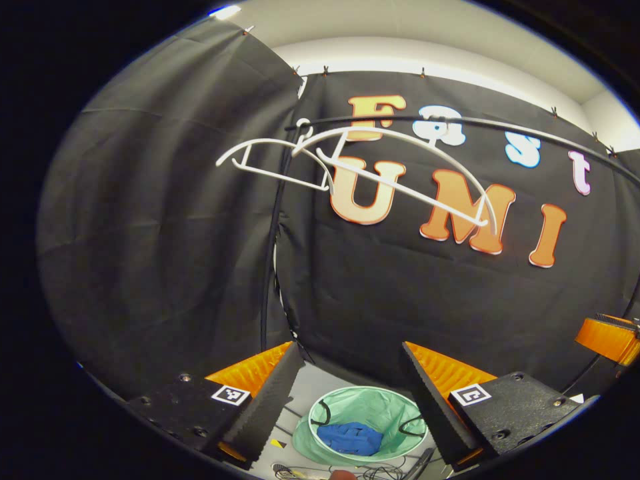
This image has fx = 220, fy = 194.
So is the point at (x=199, y=209) further from the camera than 200 cm, would you say? (Y/N) N
Estimate the distance that separates the point at (x=413, y=233) and the point at (x=390, y=117). I need it in centimeters. 56.1 cm
How do the point at (x=421, y=175) and the point at (x=365, y=237) compare, which is closer to the camera? The point at (x=421, y=175)
Find the distance between the point at (x=199, y=241) and the camera. I need it in centimeters. 72.1 cm
How much farther from the camera is the point at (x=413, y=233) than the point at (x=390, y=117)? I need it in centimeters. 44.1 cm
Work out how far the point at (x=184, y=192) is from the camera's viewpoint. I need it in centimeters. 61.9 cm
Distance of the point at (x=421, y=175) relative to the point at (x=199, y=241)? I need it in centimeters. 90.3 cm
What distance is there between the point at (x=365, y=237) and the point at (x=199, y=209)? I need it in centimeters. 68.6 cm
